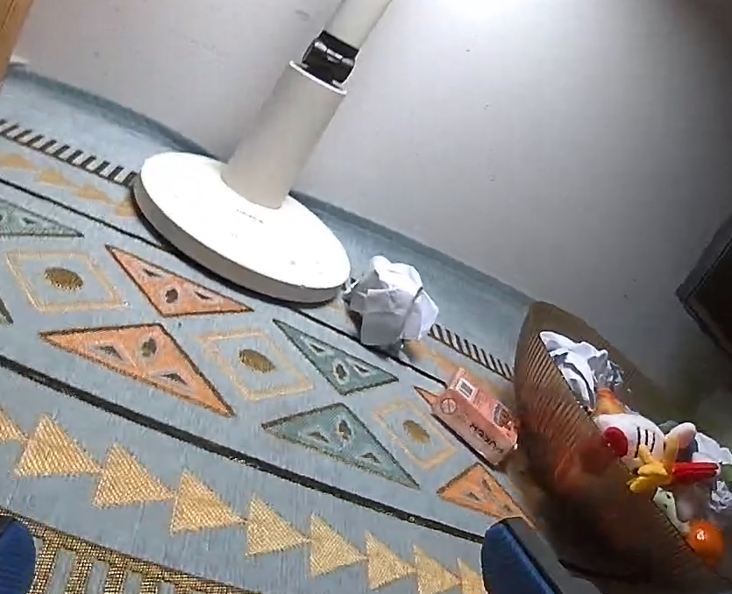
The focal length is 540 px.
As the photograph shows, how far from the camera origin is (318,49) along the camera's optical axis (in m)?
0.34

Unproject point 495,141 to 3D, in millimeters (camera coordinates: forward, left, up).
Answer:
(463, -120, 140)

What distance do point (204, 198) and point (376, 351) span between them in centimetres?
14.8

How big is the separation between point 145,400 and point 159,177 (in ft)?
0.59

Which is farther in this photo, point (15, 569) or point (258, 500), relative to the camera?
point (258, 500)

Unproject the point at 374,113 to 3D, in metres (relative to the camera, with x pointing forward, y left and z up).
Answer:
(0.437, -0.012, 0.154)

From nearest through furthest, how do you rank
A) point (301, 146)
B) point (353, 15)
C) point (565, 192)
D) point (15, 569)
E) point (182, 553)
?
point (15, 569)
point (182, 553)
point (353, 15)
point (301, 146)
point (565, 192)

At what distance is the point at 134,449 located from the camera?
0.558ft

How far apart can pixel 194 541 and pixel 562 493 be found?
232mm

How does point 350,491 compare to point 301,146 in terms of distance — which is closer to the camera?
point 350,491

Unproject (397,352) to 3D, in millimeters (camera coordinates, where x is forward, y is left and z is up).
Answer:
(360, -21, -37)

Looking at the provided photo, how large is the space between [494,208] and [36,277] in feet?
1.31

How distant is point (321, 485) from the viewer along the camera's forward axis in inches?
8.48

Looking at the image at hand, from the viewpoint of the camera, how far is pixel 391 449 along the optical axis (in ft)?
0.88

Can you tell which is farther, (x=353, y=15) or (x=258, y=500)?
(x=353, y=15)

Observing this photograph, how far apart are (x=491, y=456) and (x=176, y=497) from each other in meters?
0.21

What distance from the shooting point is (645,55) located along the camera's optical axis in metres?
0.44

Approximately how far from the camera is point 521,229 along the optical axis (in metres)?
0.51

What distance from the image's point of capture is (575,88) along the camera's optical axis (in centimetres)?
44.7

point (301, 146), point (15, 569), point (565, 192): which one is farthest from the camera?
point (565, 192)

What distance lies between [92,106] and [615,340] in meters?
0.59

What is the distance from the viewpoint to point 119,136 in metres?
0.39

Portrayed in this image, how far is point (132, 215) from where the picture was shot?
29.7 cm
